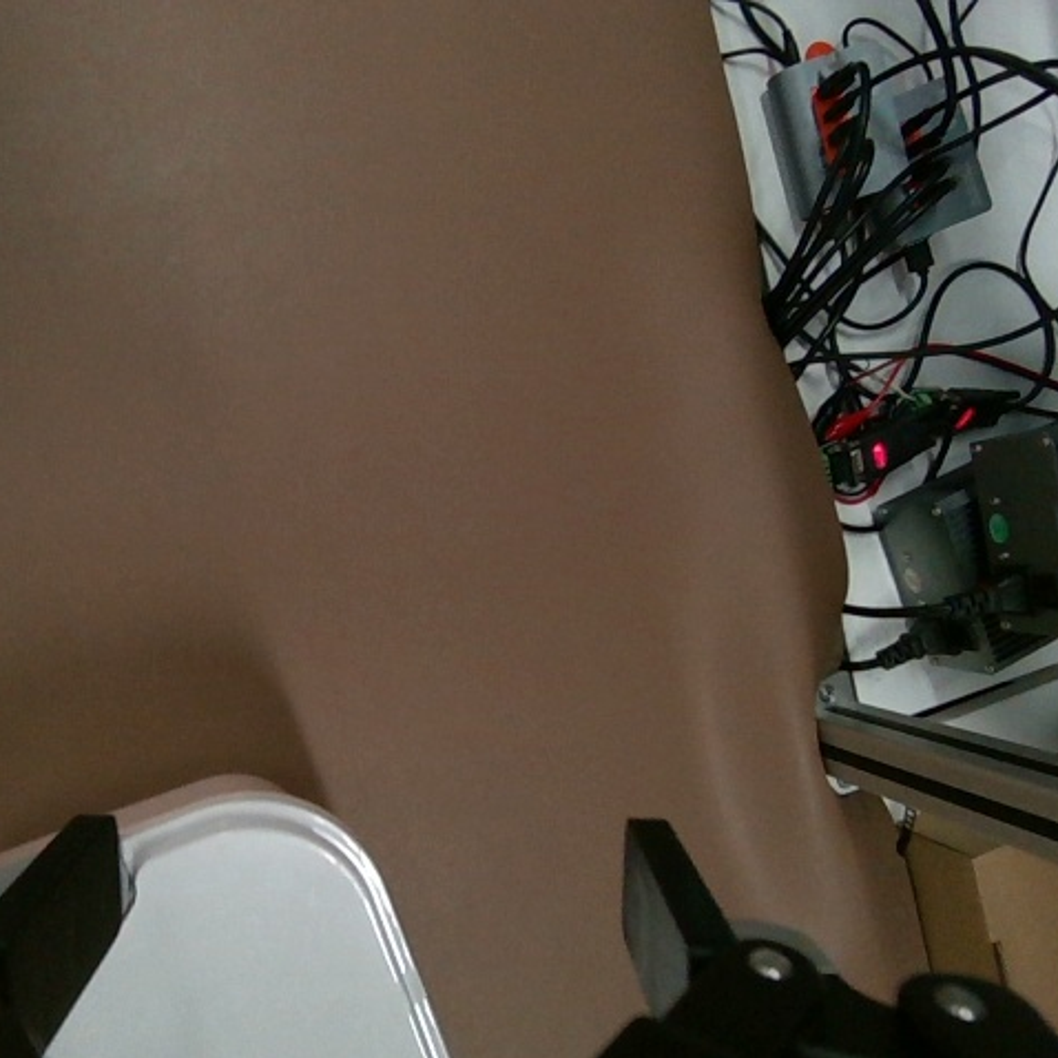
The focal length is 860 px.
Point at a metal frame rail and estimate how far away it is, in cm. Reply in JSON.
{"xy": [972, 764], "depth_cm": 43.8}
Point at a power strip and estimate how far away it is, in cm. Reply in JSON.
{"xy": [879, 122], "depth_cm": 54.2}
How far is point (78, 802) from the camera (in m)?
0.454
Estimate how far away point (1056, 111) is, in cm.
62.5
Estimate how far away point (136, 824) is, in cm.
32.3
